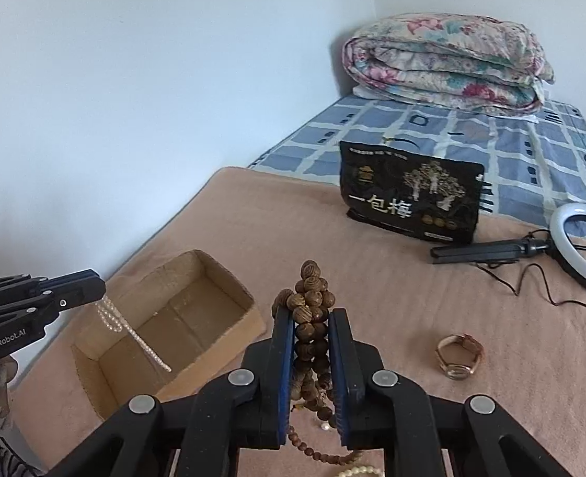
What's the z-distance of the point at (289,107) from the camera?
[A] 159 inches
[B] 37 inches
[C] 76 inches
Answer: [B] 37 inches
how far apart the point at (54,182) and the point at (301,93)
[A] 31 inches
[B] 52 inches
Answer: [A] 31 inches
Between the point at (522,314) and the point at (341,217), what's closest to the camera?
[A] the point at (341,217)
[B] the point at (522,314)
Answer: [B] the point at (522,314)
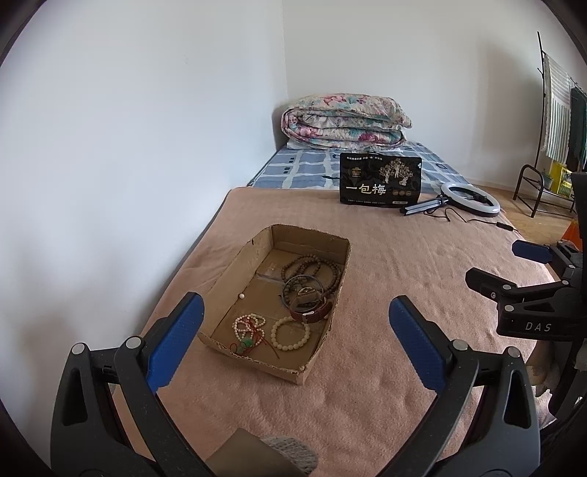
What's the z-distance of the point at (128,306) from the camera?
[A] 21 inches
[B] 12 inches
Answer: [B] 12 inches
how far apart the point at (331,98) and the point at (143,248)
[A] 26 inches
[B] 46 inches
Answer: [B] 46 inches
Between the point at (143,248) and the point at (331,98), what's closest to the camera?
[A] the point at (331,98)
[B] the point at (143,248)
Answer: [B] the point at (143,248)
